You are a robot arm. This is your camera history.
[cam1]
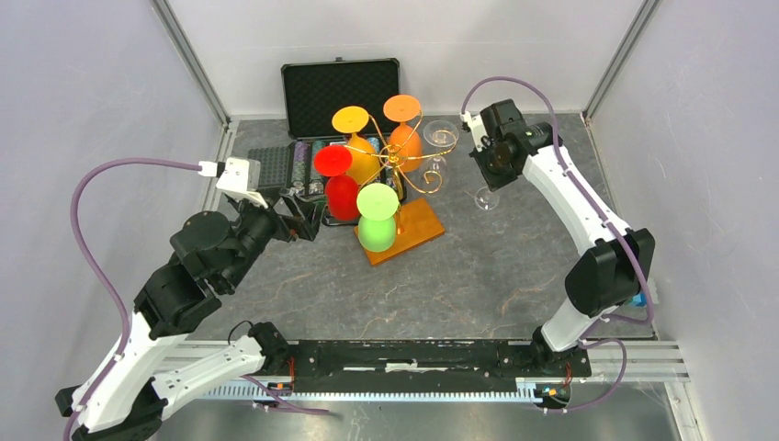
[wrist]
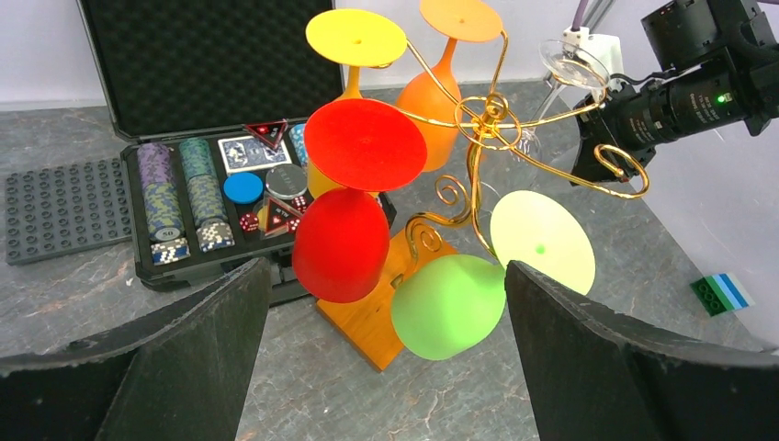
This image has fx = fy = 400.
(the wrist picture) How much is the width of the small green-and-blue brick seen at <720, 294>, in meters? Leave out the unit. 0.079
